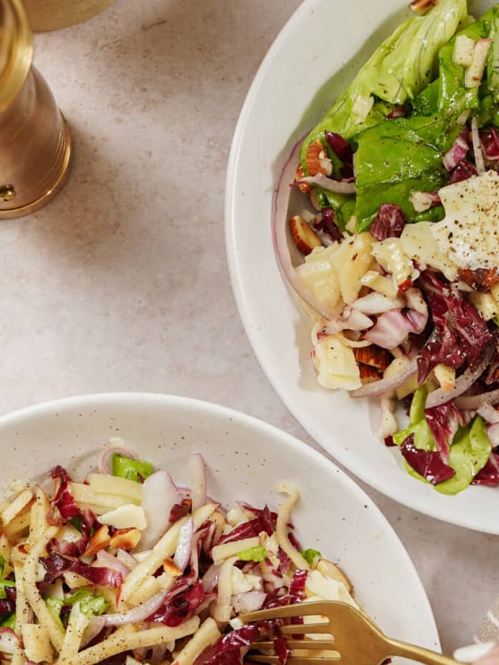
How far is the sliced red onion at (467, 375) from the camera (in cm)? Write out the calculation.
Edges: (425, 405), (492, 352)
Physical size ≈ 3.1 cm
Apparent size = √((492 − 425)² + (405 − 352)²) = 85 px
Focal length ≈ 1850 px
Depth = focal length × physical size / apparent size = 1850 × 3.1 / 85 = 67.5 cm
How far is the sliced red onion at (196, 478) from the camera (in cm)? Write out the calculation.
Edges: (195, 453), (200, 507)
Physical size ≈ 2.0 cm
Apparent size = √((200 − 195)² + (507 − 453)²) = 54 px
Depth = focal length × physical size / apparent size = 1850 × 2.0 / 54 = 68.5 cm
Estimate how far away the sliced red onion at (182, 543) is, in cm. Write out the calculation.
Edges: (186, 516), (180, 570)
Physical size ≈ 2.0 cm
Apparent size = √((186 − 180)² + (570 − 516)²) = 54 px
Depth = focal length × physical size / apparent size = 1850 × 2.0 / 54 = 68.5 cm
